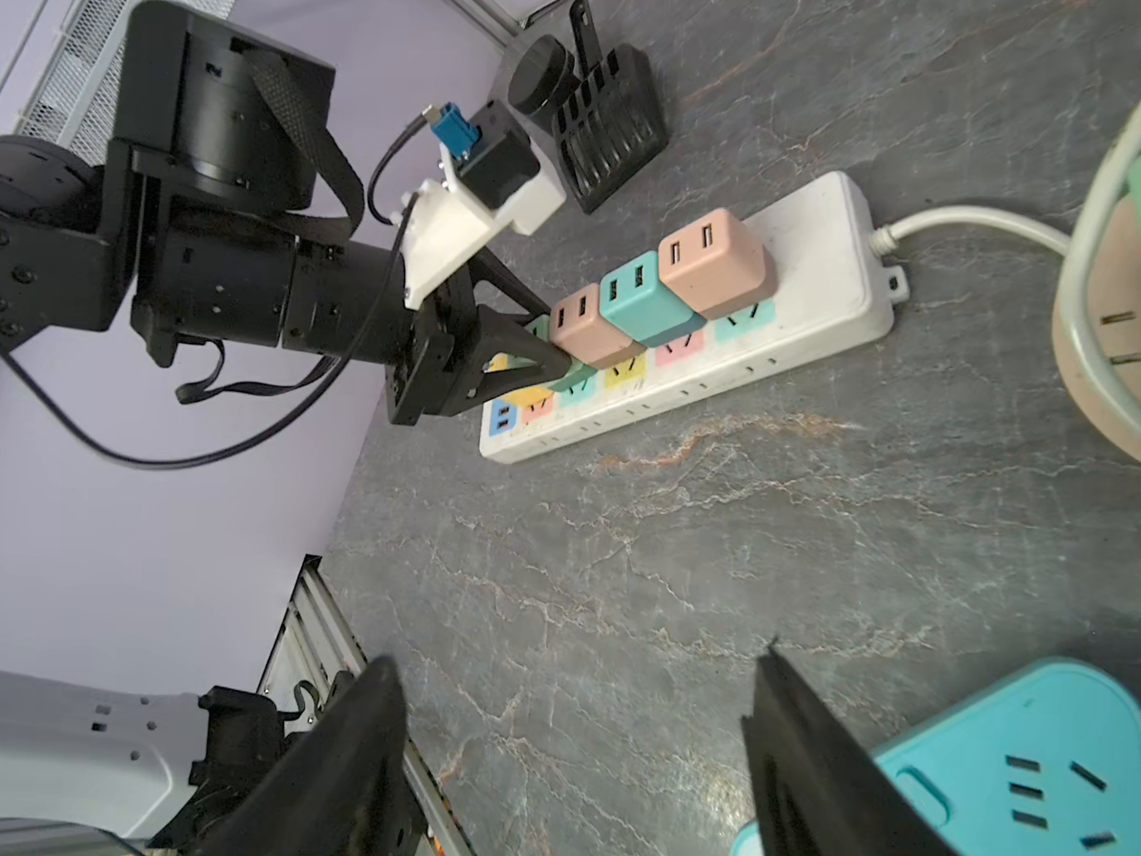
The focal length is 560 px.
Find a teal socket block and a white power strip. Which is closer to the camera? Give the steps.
Teal socket block: at (642, 307), depth ~ 28.9 cm
White power strip: at (830, 310), depth ~ 25.3 cm
Comparison: 25.3 < 28.9
Answer: white power strip
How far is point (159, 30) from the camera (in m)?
0.200
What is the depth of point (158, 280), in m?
0.230
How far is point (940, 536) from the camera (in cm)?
22.2
